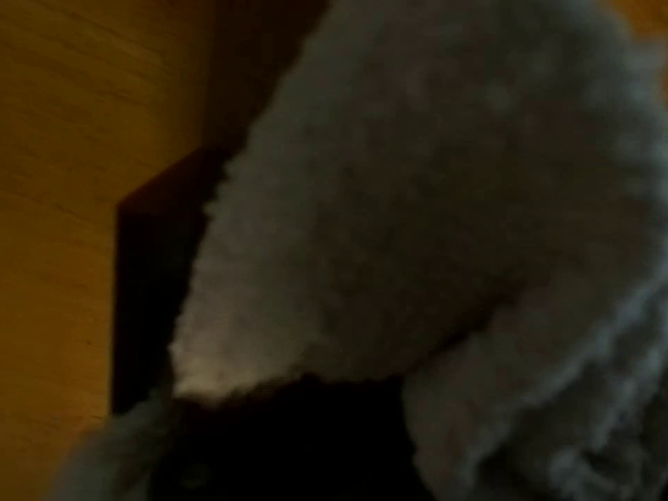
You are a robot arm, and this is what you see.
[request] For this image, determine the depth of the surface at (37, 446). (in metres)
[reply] 0.235 m from the camera.
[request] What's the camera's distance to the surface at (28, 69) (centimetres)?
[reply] Depth: 19.3 cm.
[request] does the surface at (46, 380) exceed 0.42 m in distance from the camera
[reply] No
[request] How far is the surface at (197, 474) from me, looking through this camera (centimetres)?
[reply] Somewhere near 8.5 cm.
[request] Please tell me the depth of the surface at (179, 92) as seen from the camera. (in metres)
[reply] I'd estimate 0.201 m.
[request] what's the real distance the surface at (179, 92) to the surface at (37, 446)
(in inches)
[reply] About 6.7 in.
